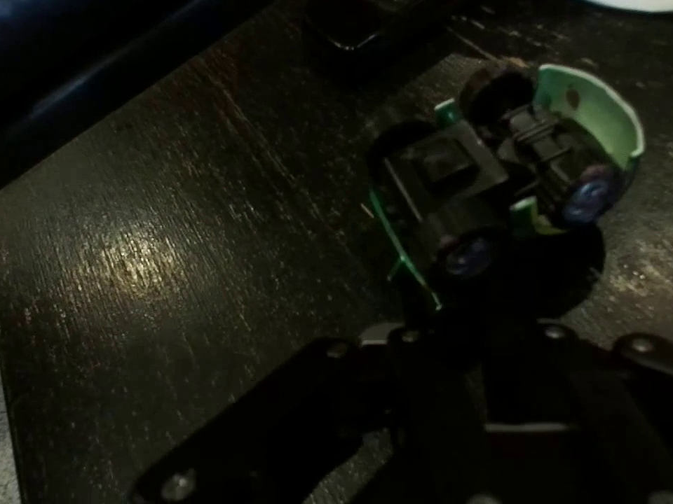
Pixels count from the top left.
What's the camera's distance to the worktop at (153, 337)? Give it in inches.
8.5 inches
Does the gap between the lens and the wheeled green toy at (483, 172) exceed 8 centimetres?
yes
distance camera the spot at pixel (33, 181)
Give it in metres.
0.299 metres
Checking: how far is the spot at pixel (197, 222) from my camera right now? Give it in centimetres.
24.1 centimetres
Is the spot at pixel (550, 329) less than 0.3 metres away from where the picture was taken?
yes
